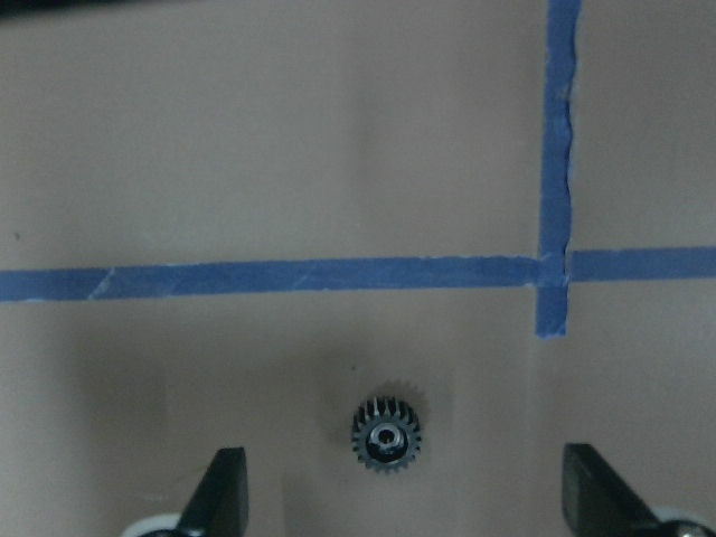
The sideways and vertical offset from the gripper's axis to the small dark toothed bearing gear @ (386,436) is 0.4 cm to the left and 0.3 cm up.
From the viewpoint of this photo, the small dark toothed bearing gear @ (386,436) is 16.7 cm away.
